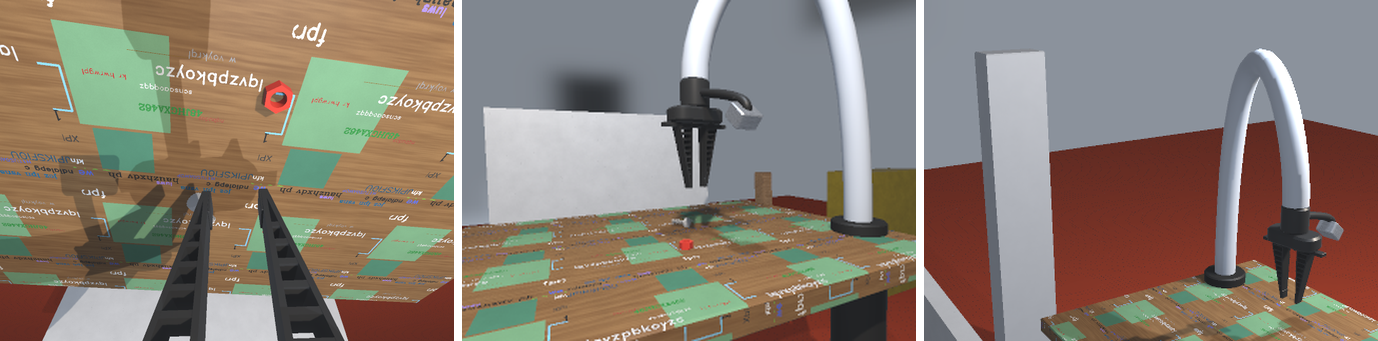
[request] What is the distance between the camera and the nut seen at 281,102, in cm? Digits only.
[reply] 18.9
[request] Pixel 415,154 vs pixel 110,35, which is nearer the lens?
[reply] pixel 110,35
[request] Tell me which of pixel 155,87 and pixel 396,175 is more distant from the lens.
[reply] pixel 396,175
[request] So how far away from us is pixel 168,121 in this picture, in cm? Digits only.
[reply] 20.4
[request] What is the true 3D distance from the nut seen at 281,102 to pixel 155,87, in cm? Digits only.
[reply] 9.6
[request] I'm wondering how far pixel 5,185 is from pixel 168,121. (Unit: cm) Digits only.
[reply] 18.9
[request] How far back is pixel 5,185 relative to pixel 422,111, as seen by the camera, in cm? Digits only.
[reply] 4.8
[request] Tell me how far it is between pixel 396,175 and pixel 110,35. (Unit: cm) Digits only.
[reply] 27.6
